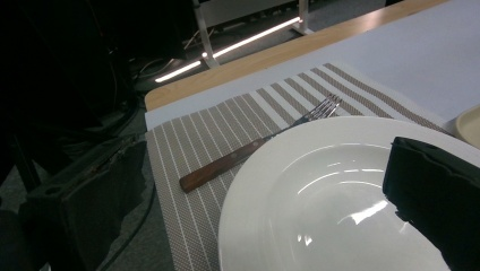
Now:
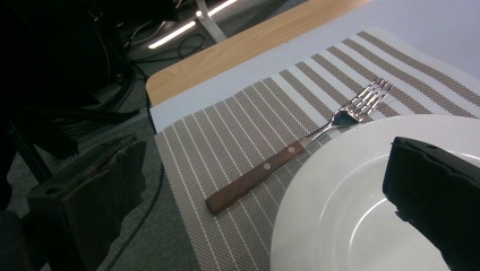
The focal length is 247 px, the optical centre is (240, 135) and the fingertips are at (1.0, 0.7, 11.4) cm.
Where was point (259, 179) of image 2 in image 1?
[226, 165]
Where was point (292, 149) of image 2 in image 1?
[256, 143]
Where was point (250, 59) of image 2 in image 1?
[236, 81]
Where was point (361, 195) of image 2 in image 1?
[304, 173]
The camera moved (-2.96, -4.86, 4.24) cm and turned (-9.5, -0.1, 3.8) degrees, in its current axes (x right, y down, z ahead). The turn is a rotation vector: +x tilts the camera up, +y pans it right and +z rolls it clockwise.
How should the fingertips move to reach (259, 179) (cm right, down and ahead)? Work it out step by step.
Same point in image 1: (226, 165)
Lens distortion: small
Corrected for the turn = (226, 165) rotated by (9.5, 0.1, -3.8) degrees = (227, 125)
Parallax in y = 125 - 179 = -54 px
Pixels from centre = 125 - 135 = -10 px
Depth = (focal length × move down - pixels from centre × move ahead) / parallax = (247 × (-4.86) - (-10) × 4.24) / (-54) = (-1200.42 - (-42.4)) / (-54) = -1158.02 / (-54) = 21.4 cm
Right of the camera = (x - centre x) × depth / focal length = (259 - 240) × 21.4 / 247 = 1.6 cm
Down from the camera = (y - centre y) × depth / focal length = (179 - 135) × 21.4 / 247 = 3.8 cm
Offset = (right, down, depth) - fingertips = (1.6, 3.8, 21.4) - (1.0, 0.7, 11.4) = (0.6, 3.1, 10.0) cm
If I closed now, would that point be between the fingertips? no
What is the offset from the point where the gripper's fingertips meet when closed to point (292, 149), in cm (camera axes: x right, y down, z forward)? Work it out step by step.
Same point in image 1: (256, 143)
Lens distortion: small
Corrected for the turn = (256, 143) rotated by (9.5, 0.1, -3.8) degrees = (256, 101)
Parallax in y = 101 - 149 = -48 px
Pixels from centre = 101 - 135 = -34 px
Depth = (focal length × move down - pixels from centre × move ahead) / parallax = (247 × (-4.86) - (-34) × 4.24) / (-48) = (-1200.42 - (-144.16)) / (-48) = -1056.26 / (-48) = 22.0 cm
Right of the camera = (x - centre x) × depth / focal length = (292 - 240) × 22.0 / 247 = 4.6 cm
Down from the camera = (y - centre y) × depth / focal length = (149 - 135) × 22.0 / 247 = 1.2 cm
Offset = (right, down, depth) - fingertips = (4.6, 1.2, 22.0) - (1.0, 0.7, 11.4) = (3.6, 0.5, 10.6) cm
If I closed now, would that point be between the fingertips? no
